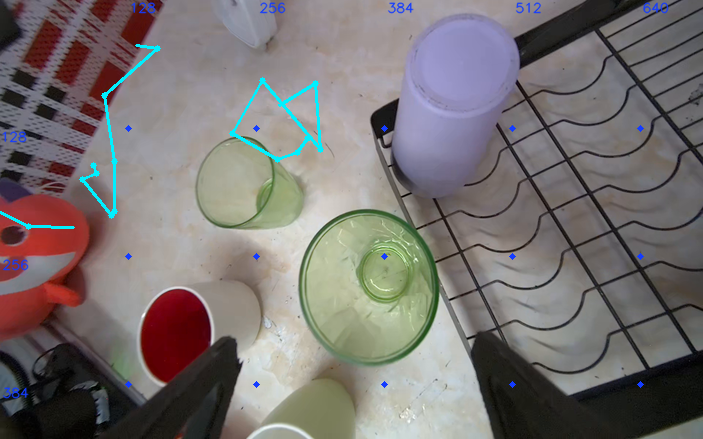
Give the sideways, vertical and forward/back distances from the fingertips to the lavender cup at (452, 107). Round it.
Go 5 cm right, 8 cm up and 8 cm forward.
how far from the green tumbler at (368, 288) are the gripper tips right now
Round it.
I estimate 18 cm.
